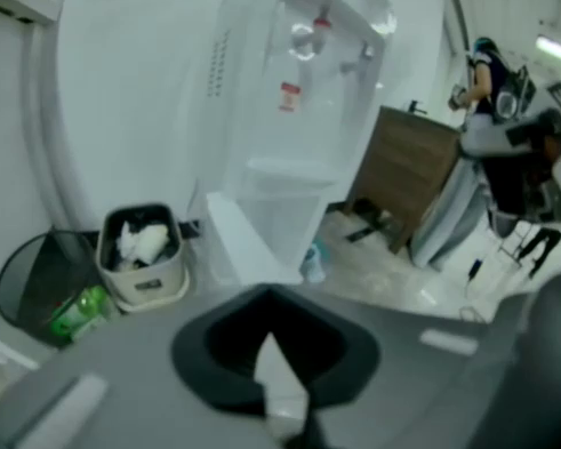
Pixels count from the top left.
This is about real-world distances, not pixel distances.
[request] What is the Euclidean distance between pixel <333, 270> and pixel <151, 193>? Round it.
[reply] Approx. 77 centimeters.
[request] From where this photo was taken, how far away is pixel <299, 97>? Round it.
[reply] Approx. 23 centimeters.
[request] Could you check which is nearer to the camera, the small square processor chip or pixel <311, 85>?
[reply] Not in view.
